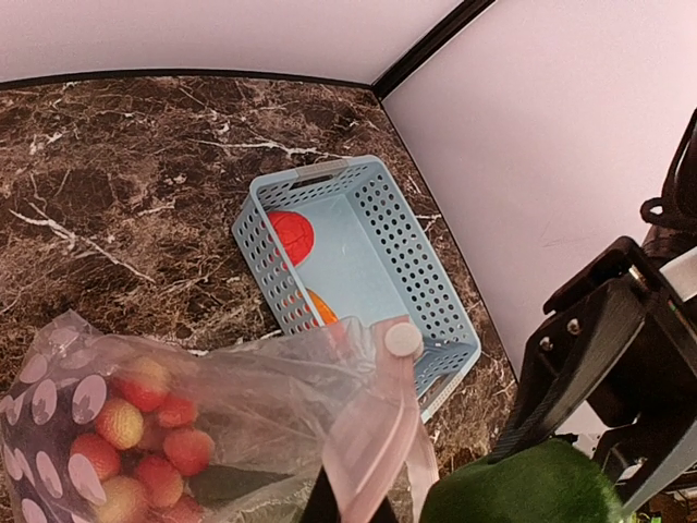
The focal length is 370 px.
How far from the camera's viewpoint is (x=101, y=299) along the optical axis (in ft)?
0.973

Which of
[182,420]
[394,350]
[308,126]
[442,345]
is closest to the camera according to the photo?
[394,350]

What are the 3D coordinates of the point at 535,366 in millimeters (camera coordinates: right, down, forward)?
(82, 43, 138)

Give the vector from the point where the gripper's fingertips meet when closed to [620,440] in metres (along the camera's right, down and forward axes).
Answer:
(0.130, 0.030, 0.035)

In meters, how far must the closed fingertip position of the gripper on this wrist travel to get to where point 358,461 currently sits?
0.014

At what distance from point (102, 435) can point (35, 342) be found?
4.49 inches

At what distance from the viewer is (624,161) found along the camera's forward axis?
1.570 feet

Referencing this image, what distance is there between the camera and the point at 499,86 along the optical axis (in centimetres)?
59.9

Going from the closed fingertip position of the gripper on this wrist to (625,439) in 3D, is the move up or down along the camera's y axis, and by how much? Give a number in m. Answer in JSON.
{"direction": "down", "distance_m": 0.029}

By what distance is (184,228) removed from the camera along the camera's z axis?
14.71 inches

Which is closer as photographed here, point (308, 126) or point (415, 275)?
point (415, 275)

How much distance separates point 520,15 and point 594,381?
0.698 meters

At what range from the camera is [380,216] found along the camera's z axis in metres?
0.501

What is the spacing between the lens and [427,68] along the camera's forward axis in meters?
0.690

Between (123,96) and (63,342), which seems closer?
(63,342)

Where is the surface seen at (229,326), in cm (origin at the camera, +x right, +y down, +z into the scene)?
(-11.1, 6.4, 36.5)

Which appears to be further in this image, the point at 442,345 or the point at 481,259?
the point at 481,259

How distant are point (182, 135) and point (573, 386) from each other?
453 millimetres

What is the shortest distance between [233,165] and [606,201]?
1.933 ft

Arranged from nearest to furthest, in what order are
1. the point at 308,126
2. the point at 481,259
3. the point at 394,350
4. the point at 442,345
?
the point at 394,350 < the point at 442,345 < the point at 308,126 < the point at 481,259

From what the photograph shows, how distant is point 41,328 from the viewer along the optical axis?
0.249 meters

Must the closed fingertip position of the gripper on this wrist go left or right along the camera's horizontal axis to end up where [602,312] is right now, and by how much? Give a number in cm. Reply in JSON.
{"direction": "right", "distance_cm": 9.0}

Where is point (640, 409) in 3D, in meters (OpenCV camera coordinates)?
(0.144, 0.069, 0.128)

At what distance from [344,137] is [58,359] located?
0.512 meters

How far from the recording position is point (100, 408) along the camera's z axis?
0.218 m

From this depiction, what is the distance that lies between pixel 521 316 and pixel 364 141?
0.452 meters

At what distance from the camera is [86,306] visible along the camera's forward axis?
0.286 meters
